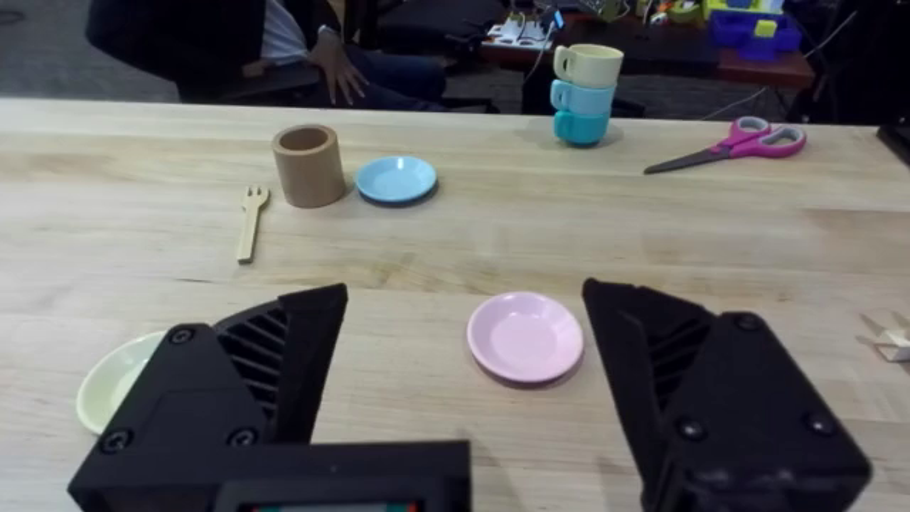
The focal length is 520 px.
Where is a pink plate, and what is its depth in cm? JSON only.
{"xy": [525, 337], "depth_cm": 36.3}
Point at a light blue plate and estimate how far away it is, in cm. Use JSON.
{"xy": [395, 179], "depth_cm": 51.9}
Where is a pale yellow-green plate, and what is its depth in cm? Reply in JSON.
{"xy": [105, 377], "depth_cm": 33.4}
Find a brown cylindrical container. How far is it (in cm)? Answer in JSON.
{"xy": [307, 165], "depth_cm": 46.1}
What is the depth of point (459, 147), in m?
0.578
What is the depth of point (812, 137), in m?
0.596
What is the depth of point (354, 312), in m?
0.388
